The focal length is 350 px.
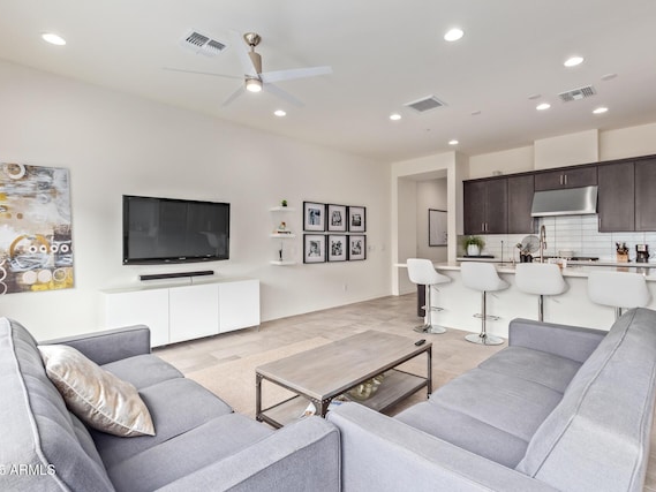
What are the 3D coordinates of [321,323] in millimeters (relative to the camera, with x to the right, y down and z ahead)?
(-93, 1144, 5169)

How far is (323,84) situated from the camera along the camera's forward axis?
367 cm

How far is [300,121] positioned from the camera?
190 inches

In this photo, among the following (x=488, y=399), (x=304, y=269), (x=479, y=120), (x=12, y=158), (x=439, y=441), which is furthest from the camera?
(x=304, y=269)

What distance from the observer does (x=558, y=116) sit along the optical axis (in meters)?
4.61

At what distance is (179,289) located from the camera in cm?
404

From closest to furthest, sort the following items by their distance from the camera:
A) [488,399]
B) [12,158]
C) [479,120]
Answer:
[488,399] < [12,158] < [479,120]

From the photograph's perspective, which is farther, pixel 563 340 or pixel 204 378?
pixel 204 378

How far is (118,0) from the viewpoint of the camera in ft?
8.09

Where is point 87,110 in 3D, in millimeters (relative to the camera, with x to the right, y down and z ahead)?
(-2536, -1437, 3794)

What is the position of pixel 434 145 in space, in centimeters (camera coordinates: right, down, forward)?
(188, -177, 608)

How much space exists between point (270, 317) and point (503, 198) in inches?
180

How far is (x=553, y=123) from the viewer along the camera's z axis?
4903 mm

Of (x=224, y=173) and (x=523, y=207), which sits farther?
(x=523, y=207)

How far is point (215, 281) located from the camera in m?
4.53

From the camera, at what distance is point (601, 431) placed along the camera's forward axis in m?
0.80

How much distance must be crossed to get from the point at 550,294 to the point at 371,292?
3.80 m

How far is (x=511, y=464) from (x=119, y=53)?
13.2ft

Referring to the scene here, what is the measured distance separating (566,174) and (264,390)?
554cm

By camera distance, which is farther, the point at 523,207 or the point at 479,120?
the point at 523,207

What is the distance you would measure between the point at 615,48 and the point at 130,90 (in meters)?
4.80

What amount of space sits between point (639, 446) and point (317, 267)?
5397mm

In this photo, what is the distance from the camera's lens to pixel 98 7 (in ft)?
8.36
